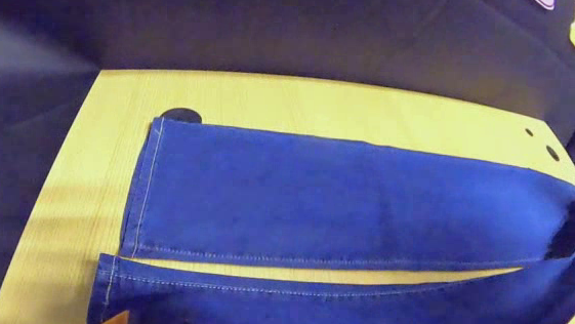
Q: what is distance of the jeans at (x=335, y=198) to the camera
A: 36 cm.
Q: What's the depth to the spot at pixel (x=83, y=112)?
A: 37 cm.
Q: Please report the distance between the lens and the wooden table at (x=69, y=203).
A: 27 cm.
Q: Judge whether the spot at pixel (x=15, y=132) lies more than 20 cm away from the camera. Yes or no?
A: Yes.
